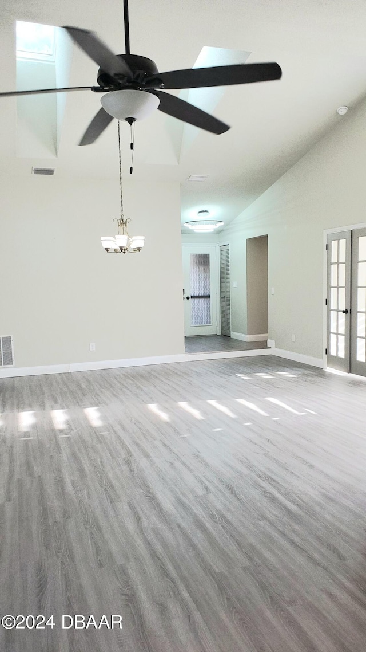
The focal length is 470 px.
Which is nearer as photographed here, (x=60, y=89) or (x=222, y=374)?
(x=60, y=89)

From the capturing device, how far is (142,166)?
7094 millimetres

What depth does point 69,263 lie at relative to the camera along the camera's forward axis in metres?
7.38

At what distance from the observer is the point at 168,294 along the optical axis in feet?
26.1

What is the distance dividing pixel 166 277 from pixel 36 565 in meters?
5.99

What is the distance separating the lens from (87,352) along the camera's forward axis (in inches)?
298

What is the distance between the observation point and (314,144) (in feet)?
23.2

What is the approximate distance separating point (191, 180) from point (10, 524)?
6.31 meters

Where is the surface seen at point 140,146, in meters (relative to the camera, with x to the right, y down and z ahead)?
(-0.61, -2.56, 6.72)

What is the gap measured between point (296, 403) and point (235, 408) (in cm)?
71

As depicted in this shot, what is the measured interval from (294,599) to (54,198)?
21.6ft

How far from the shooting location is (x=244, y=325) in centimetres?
999

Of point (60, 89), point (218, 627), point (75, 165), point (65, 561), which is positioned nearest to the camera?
point (218, 627)

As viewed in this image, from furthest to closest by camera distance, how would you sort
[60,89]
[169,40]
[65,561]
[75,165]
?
[75,165] → [169,40] → [60,89] → [65,561]

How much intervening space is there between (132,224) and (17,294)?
2.14 m

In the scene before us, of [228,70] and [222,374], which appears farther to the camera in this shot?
[222,374]

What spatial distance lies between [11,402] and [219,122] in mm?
3993

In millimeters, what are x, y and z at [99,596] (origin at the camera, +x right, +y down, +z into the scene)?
(-365, 1183, 2055)

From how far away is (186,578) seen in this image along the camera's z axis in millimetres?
2156

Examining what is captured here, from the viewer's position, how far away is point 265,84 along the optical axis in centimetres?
555

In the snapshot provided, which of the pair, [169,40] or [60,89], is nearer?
[60,89]

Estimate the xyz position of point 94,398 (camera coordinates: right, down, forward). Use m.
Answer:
(-1.07, 0.87, 5.66)

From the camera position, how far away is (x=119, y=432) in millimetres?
4320
